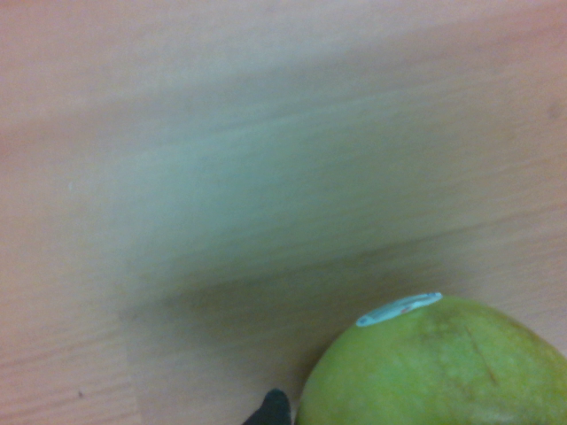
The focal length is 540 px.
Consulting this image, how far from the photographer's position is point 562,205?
15.8cm

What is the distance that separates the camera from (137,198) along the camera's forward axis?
15.4 centimetres

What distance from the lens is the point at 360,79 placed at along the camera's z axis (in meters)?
0.156

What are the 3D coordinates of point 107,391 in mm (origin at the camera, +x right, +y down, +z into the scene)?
(-50, 51, 155)

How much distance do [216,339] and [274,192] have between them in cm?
4.6

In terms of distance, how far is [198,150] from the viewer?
155 mm

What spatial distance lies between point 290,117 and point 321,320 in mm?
60

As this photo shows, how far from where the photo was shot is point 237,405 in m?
0.157

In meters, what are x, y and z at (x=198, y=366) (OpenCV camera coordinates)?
(-0.024, 0.044, 0.156)

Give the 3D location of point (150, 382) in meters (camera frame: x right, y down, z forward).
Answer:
(-0.038, 0.048, 0.155)

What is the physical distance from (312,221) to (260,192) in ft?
0.056

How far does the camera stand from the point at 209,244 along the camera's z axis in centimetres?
15.5

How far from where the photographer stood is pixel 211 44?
154 mm

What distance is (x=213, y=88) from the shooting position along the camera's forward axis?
0.154 meters

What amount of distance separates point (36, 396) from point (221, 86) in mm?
103

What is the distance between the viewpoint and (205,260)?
155 mm

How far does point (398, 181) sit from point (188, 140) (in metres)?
0.062
